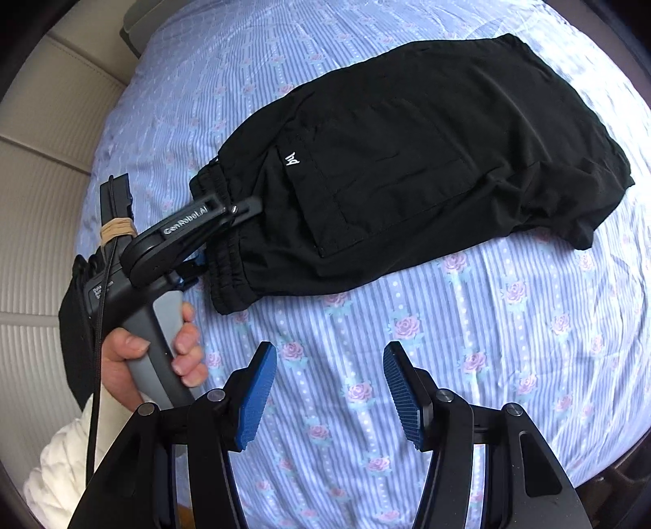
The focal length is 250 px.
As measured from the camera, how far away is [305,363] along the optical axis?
20.9 centimetres

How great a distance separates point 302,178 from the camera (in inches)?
8.21

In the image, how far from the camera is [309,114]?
0.214m

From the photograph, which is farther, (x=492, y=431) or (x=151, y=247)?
(x=151, y=247)

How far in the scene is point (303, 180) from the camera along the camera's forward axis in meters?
0.208

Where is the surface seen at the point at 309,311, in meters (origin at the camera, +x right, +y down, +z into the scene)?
(-0.016, 0.028, 0.211)

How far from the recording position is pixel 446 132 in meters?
0.186

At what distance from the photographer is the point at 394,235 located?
18.7cm

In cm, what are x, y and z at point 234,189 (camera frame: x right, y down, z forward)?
(-9.2, -8.8, 22.4)

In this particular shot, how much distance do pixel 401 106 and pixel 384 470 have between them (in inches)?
14.23

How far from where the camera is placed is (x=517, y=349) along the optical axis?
0.159 meters

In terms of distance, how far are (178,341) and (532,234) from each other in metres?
0.296

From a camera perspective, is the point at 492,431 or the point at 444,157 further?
the point at 444,157

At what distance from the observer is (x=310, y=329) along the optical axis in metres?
0.210

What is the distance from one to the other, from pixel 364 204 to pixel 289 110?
0.440ft

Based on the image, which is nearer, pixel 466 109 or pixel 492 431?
pixel 492 431

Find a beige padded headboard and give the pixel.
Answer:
(45, 171)

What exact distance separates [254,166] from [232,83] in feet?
0.679

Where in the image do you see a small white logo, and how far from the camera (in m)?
[293, 160], 0.212 m
